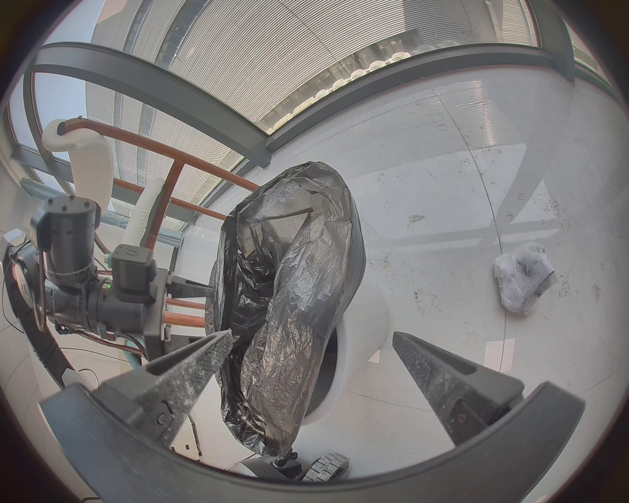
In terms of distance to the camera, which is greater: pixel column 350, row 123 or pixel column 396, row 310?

pixel column 350, row 123

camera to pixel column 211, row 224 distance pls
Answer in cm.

133.7 centimeters

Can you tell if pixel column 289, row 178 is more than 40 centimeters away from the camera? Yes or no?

no

